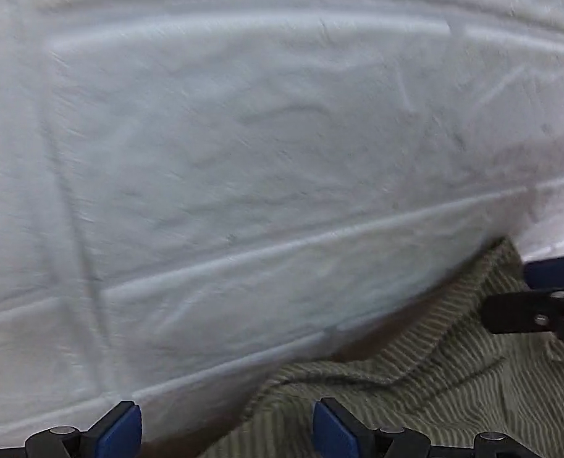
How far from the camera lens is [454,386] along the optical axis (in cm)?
20.3

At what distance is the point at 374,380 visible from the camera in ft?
0.60

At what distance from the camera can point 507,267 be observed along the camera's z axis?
8.32 inches

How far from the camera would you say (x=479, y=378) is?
208mm

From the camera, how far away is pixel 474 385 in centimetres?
20.7
